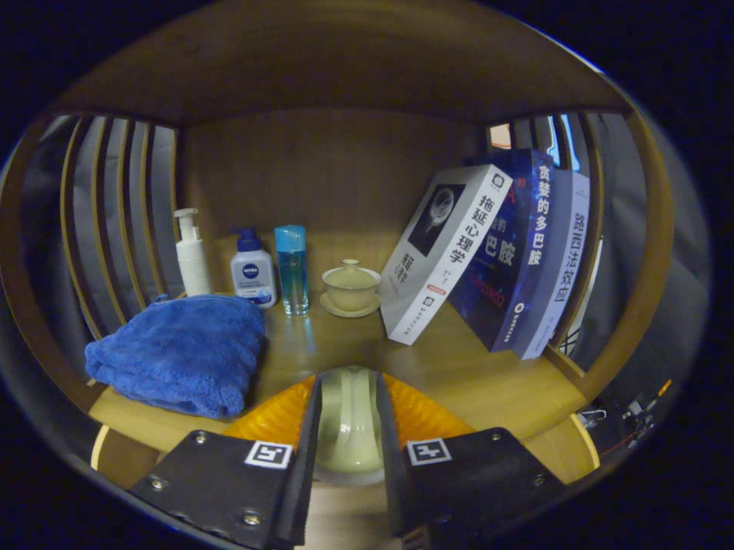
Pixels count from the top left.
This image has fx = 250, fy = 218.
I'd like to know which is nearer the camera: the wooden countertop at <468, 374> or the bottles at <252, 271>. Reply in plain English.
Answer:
The wooden countertop is closer.
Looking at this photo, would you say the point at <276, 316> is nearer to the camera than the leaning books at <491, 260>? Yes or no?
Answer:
No
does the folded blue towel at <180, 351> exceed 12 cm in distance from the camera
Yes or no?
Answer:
Yes
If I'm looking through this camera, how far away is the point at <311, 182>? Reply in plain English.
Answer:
I'd estimate 35.9 cm.
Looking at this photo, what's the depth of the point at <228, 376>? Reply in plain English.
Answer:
15.8 cm.
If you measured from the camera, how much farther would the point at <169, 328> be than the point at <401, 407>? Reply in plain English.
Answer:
Close to 8.4 cm.
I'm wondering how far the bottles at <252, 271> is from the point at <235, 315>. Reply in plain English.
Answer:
Somewhere around 11.7 cm.
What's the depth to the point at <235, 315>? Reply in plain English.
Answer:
About 22.9 cm.
